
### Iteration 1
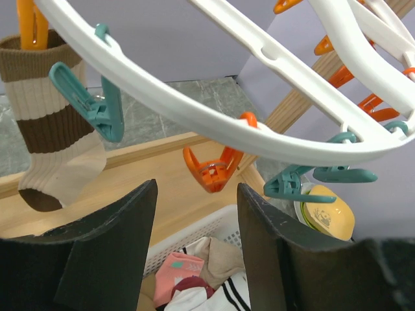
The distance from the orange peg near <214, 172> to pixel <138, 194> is 46mm.
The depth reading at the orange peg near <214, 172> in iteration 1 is 144mm.

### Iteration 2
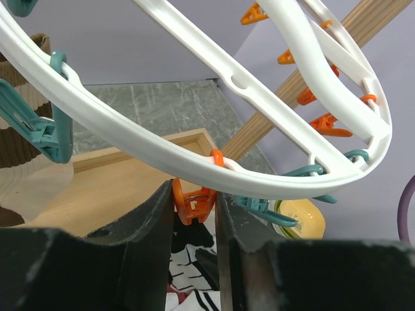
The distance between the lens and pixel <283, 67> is 764mm.
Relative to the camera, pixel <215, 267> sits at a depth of 200mm.
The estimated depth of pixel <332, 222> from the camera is 776mm.

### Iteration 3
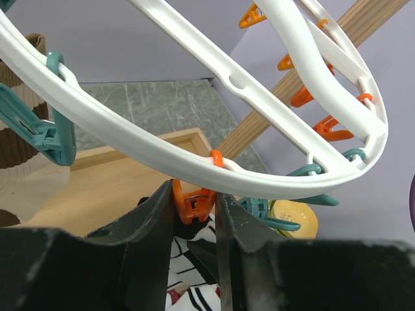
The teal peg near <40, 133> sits 123mm from the camera.

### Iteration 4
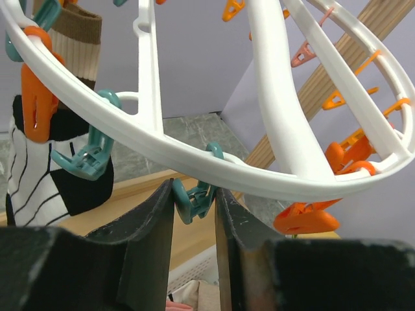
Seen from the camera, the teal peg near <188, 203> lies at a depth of 133mm.
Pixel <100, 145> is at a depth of 126mm.
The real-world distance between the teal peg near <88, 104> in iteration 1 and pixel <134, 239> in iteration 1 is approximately 100mm.
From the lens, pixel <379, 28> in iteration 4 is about 333mm away.
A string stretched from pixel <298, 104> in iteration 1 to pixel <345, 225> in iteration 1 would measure 397mm.
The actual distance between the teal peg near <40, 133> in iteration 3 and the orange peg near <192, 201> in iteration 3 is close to 87mm.
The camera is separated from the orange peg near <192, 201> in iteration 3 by 150mm.
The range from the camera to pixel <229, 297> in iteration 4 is 71mm.
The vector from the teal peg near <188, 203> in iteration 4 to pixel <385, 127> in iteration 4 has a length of 141mm.
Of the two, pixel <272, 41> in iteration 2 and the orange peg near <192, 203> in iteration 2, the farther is pixel <272, 41> in iteration 2.
